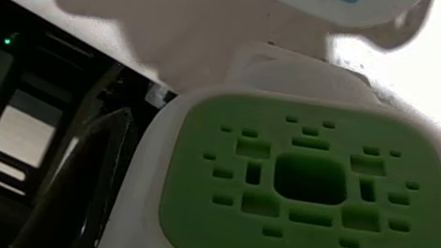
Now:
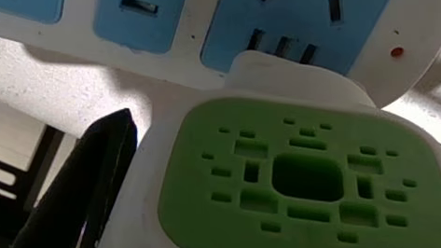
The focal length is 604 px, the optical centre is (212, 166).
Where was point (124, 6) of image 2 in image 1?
out of view
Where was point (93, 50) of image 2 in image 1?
out of view
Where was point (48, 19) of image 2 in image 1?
out of view
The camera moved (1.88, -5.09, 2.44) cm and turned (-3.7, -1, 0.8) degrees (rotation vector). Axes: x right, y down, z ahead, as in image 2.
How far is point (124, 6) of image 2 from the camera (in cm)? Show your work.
In image 1: out of view, so can't triangulate
Depth ≈ 14.8 cm
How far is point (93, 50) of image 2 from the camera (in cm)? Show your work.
In image 1: out of view, so can't triangulate
Depth ≈ 15.5 cm
